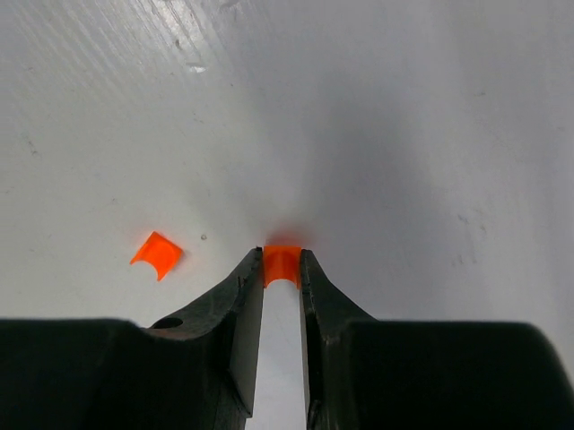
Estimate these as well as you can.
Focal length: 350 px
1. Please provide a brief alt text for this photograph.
A dark two-fingered gripper is positioned at a small orange block on a pale surface, with a similar block lying to the left.
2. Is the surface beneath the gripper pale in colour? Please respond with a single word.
Yes
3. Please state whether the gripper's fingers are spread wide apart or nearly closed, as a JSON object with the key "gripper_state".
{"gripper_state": "nearly closed"}
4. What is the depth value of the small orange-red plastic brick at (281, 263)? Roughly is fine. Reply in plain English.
Along the camera's viewing axis, the small orange-red plastic brick at (281, 263) is 126 mm out.
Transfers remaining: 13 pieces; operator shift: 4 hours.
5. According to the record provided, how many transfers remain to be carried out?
There are 13 pieces remaining to be transferred.
